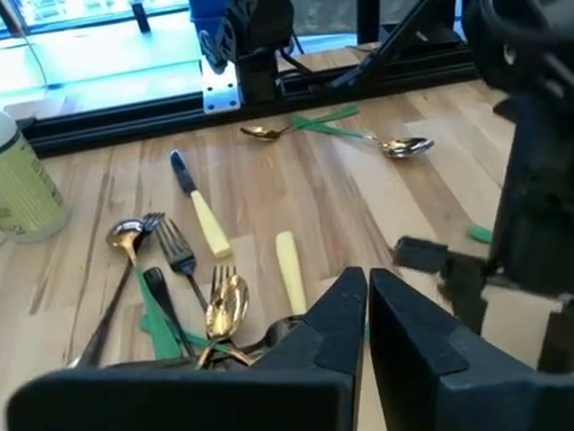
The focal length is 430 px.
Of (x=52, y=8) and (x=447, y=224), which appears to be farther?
(x=52, y=8)

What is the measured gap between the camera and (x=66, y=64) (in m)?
3.029

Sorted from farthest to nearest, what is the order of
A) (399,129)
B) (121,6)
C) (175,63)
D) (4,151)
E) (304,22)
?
(121,6)
(175,63)
(304,22)
(399,129)
(4,151)

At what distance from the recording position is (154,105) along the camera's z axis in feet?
2.282

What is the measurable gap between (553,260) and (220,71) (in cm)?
62.2

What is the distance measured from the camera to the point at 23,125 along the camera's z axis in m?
0.690

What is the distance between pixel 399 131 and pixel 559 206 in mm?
405

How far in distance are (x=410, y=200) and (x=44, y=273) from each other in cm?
41.2

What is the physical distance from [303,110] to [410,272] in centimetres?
35.0

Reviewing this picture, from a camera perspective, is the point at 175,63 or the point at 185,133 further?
the point at 175,63

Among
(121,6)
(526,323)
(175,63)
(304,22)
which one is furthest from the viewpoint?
(121,6)

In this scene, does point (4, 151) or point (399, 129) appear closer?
point (4, 151)

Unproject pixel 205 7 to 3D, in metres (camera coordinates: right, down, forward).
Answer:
(-0.482, -1.245, 2.640)

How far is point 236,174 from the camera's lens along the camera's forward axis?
579 mm

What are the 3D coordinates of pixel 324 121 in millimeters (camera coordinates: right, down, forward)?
(58, -142, 651)

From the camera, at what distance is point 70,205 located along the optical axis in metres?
0.567

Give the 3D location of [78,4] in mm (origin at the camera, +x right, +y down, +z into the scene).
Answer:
(-1505, -1529, 3272)

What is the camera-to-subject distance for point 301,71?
27.73 inches

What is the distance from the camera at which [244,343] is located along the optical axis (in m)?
0.389

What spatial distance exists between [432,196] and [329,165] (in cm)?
14.2

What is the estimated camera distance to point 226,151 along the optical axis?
2.042 ft

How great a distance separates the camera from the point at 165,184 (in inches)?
22.80

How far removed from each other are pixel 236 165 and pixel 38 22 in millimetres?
3484
